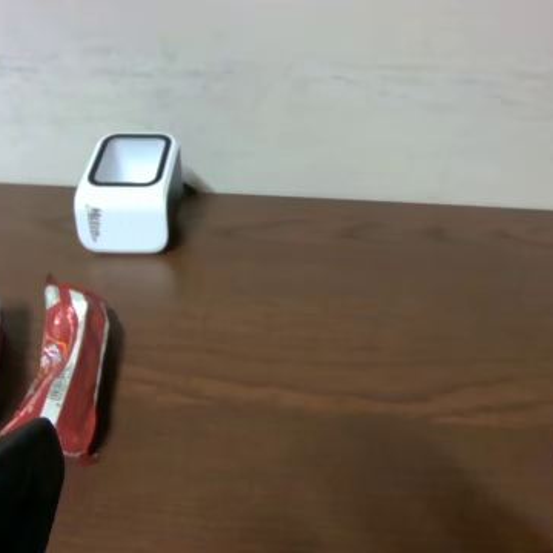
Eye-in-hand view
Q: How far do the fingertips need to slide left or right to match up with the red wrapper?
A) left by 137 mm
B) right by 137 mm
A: A)
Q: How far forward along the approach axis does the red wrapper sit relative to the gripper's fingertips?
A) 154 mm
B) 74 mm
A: A)
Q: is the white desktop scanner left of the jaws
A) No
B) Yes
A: B)
